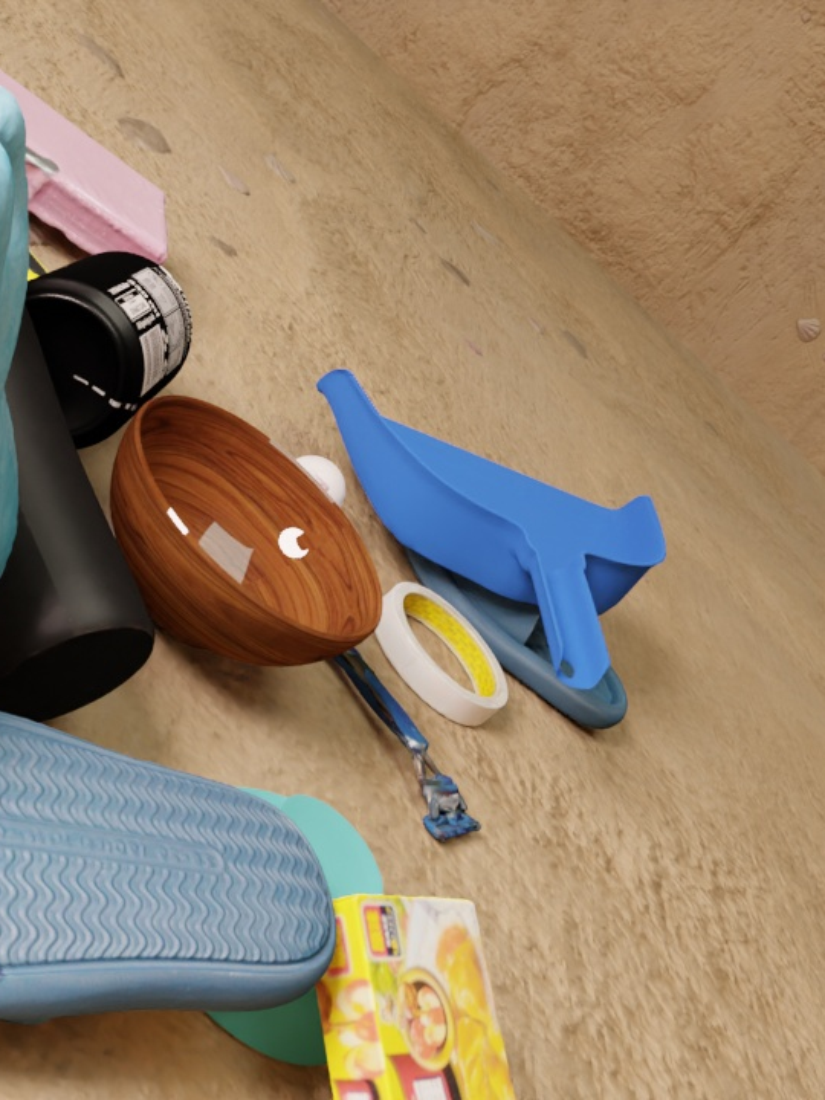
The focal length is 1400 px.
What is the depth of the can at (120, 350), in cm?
69.7
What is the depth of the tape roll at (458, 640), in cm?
82.3
